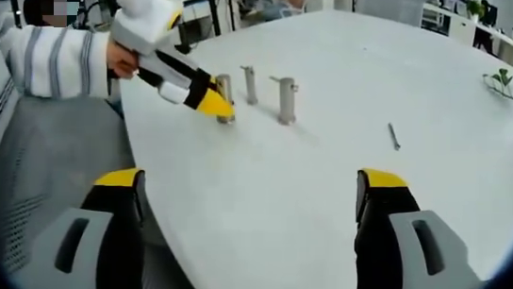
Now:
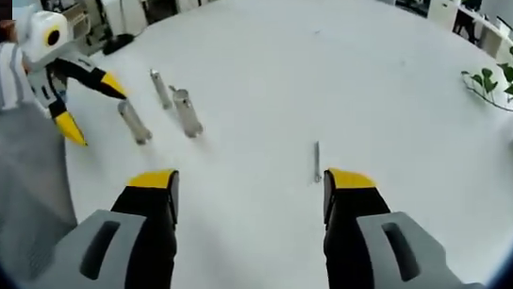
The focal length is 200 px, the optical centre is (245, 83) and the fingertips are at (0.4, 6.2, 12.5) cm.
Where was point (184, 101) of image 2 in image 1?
[291, 86]
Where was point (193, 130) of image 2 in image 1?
[288, 119]
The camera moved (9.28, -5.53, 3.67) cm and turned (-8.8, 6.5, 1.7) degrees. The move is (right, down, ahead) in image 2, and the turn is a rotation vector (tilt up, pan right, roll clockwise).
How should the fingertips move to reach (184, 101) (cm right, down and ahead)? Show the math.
Match in image 1: (291, 86)
Lens distortion: small
Corrected for the turn = (291, 86) rotated by (8.8, -6.5, -1.7) degrees = (268, 54)
Parallax in x = 268 - 184 = 84 px
Pixels from centre = 268 - 245 = 23 px
Depth = (focal length * move right - pixels from centre * move ahead) / parallax = (200 * 9.28 - 23 * 3.67) / 84 = (1856 - 84.41) / 84 = 1771.59 / 84 = 21.1 cm
Right of the camera ~ -6.7 cm
Down from the camera ~ 2.0 cm
From the fingertips = (right, down, depth) - fingertips = (-6.7, 2.0, 21.1) - (0.4, 6.2, 12.5) = (-7.1, -4.2, 8.6) cm
Between the fingers? no
